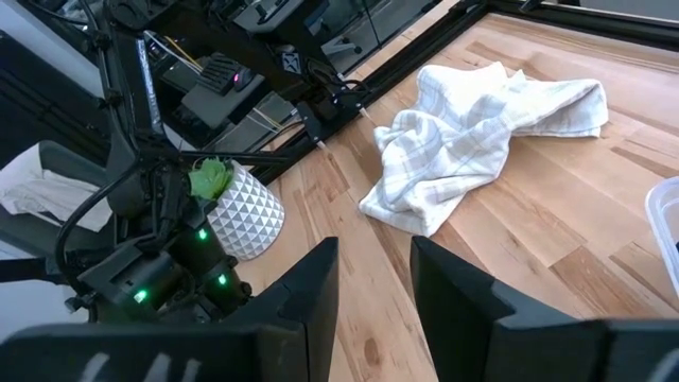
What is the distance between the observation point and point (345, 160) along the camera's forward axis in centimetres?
63.4

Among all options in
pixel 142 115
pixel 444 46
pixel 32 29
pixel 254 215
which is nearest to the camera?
pixel 142 115

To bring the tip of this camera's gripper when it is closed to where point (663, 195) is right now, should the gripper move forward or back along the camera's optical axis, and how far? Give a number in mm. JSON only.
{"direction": "forward", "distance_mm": 139}

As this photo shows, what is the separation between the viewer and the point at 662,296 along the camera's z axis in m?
0.272

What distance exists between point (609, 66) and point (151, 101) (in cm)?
54.1

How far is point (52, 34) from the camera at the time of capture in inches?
110.94

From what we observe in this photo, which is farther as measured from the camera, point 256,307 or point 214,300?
point 214,300

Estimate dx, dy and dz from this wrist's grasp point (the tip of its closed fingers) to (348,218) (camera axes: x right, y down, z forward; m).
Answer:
(-0.007, 0.023, 0.426)

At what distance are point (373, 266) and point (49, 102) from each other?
3309 mm

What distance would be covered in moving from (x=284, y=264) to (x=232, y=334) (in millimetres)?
532

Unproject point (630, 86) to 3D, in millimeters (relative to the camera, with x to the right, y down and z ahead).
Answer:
(333, -123, 401)

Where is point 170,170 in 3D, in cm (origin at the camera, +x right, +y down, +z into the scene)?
(-16.9, -2.0, 32.9)

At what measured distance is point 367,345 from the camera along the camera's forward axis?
38.6 cm

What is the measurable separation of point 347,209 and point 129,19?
36.3 centimetres

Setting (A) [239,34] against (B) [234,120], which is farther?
(B) [234,120]

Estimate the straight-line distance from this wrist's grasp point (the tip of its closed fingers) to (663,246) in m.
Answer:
0.234

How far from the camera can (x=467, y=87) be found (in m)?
0.491

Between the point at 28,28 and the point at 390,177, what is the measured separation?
3.623 metres

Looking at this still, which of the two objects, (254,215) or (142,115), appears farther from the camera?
(254,215)

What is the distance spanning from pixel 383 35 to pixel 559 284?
320.6 centimetres

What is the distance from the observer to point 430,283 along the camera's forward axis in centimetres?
8.5

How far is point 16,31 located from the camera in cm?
264.4

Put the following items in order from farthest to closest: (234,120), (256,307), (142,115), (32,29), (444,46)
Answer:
1. (32,29)
2. (234,120)
3. (444,46)
4. (142,115)
5. (256,307)

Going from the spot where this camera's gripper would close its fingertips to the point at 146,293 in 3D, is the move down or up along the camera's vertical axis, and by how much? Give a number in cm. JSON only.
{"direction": "down", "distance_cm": 7.0}

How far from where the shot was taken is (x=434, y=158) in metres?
0.445

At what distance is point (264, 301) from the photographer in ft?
0.214

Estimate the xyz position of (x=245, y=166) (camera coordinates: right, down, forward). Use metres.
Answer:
(-0.217, -0.055, 0.746)
